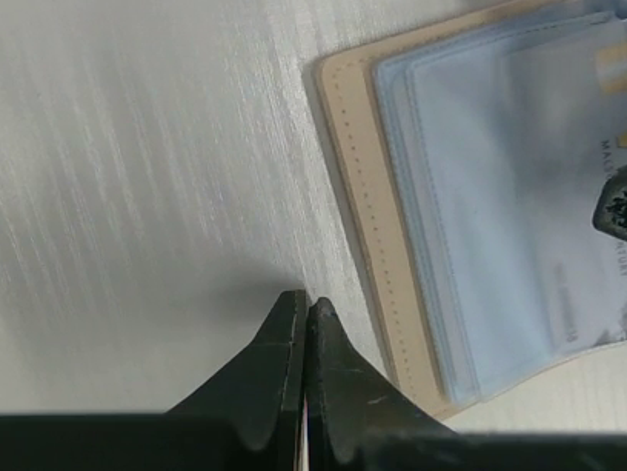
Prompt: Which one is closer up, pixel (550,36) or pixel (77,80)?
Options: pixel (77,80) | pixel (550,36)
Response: pixel (77,80)

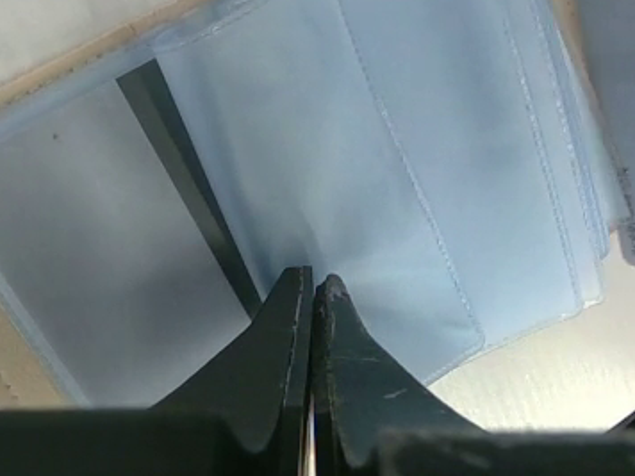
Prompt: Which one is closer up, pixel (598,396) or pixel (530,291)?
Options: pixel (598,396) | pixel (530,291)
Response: pixel (530,291)

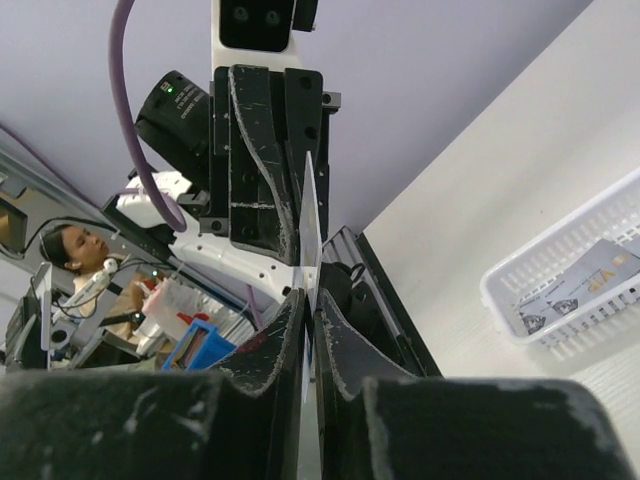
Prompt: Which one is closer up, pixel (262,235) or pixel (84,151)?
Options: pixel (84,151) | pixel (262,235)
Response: pixel (262,235)

